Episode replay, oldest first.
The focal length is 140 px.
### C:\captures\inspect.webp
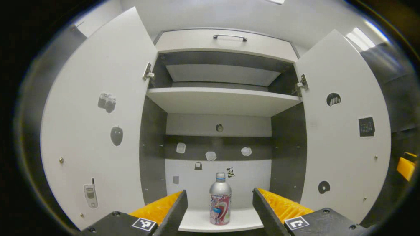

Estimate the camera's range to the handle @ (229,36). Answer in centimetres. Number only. 38.1
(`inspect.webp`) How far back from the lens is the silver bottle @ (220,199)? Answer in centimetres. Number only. 27.3
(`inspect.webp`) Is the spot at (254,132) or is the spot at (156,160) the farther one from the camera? spot at (254,132)
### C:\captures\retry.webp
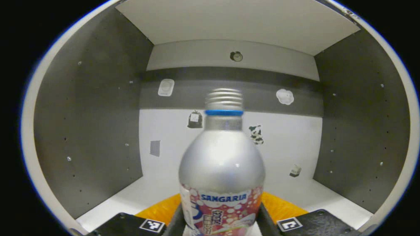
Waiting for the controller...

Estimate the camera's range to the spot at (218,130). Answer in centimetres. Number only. 9.0
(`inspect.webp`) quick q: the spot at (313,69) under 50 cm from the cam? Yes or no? Yes.
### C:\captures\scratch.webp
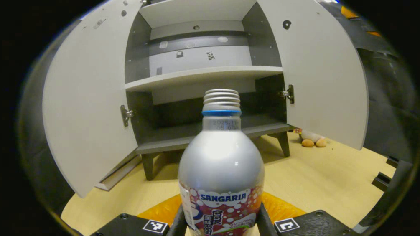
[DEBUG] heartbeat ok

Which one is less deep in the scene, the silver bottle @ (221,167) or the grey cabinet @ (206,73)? silver bottle
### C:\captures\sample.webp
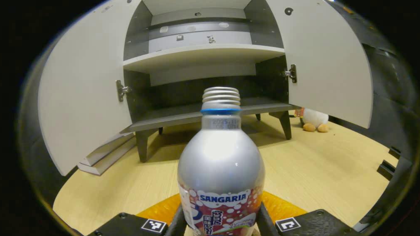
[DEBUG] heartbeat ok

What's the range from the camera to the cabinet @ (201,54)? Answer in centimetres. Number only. 33.3
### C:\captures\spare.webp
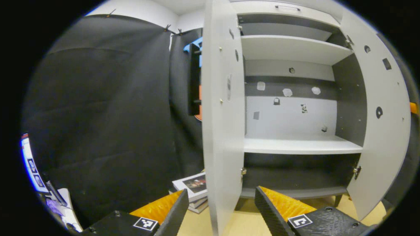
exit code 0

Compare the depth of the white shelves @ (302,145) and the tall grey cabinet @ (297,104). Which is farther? tall grey cabinet
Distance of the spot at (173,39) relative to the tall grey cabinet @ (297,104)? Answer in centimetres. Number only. 115.4
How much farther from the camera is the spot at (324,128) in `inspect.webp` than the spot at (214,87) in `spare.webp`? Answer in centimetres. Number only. 7.0
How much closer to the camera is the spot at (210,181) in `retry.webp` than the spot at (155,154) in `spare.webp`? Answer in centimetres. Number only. 75.7
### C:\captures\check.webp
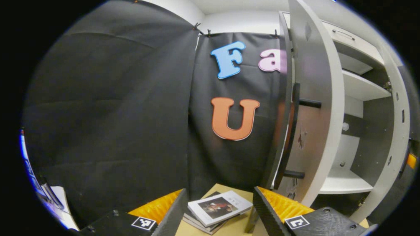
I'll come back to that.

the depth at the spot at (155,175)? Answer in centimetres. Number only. 69.6
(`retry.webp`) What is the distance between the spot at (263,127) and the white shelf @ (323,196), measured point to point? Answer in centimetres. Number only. 23.5
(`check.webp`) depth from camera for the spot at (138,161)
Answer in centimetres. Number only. 63.3
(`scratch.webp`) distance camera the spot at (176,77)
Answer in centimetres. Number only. 31.5
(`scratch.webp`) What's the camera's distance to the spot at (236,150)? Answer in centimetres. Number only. 8.1
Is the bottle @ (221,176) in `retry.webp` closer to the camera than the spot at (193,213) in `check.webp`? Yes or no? Yes.
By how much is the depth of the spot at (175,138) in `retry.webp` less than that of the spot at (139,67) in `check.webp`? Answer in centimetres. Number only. 30.8
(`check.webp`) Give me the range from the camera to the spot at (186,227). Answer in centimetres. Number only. 38.9
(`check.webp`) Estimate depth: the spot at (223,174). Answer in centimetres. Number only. 85.8
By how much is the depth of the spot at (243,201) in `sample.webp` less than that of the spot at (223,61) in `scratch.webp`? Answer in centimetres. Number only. 49.8
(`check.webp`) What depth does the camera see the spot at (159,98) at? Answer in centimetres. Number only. 71.1
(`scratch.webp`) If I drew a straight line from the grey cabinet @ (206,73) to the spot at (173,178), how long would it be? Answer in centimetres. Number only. 34.1
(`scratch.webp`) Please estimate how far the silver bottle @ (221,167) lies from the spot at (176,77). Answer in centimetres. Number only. 29.8
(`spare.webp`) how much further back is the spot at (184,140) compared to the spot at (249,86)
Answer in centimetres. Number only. 38.6
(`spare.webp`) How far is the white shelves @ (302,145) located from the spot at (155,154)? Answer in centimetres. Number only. 84.3
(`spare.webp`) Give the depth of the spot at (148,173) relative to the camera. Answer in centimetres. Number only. 76.4
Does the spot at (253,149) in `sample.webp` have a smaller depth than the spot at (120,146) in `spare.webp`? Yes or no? Yes.
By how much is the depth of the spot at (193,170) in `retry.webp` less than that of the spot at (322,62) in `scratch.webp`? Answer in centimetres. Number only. 9.7
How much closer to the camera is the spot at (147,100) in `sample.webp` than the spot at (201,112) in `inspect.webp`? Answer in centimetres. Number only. 10.3
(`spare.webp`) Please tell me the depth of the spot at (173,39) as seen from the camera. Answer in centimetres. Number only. 98.6
